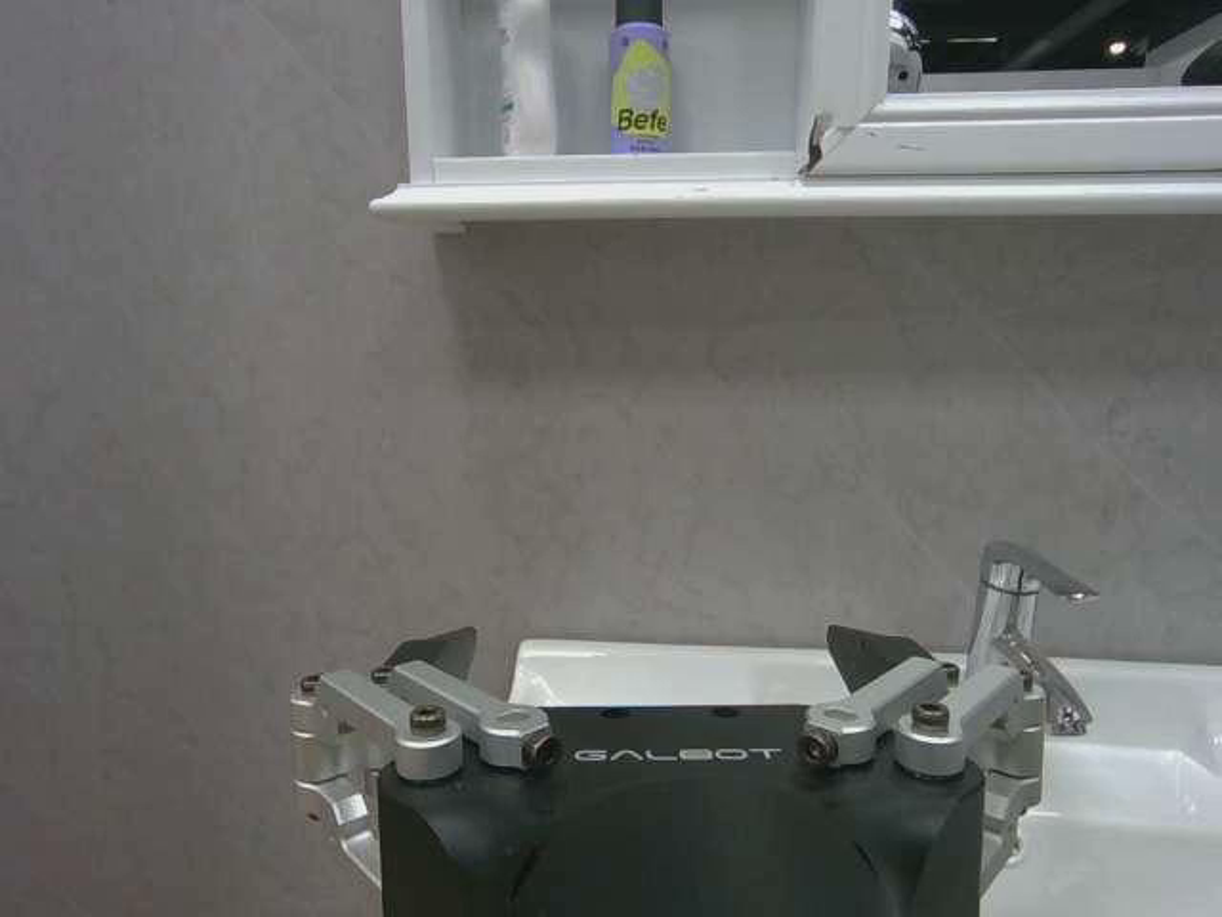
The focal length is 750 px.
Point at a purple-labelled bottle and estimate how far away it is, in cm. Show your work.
Location: (642, 123)
Edges: (611, 76), (671, 76)
Size in the image = 671 - 611 = 60 px
Actual size ~ 4.2 cm
Depth = focal length * actual size / size in the image = 750 * 4.2 / 60 = 52.5 cm
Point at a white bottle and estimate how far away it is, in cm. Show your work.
Location: (527, 85)
Edges: (502, 78), (551, 77)
Size in the image = sqrt((551 - 502)**2 + (78 - 77)**2) = 49 px
Actual size ~ 3.6 cm
Depth = focal length * actual size / size in the image = 750 * 3.6 / 49 = 55.1 cm
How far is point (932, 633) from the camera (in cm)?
66.5
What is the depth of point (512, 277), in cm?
63.4
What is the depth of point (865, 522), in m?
0.65
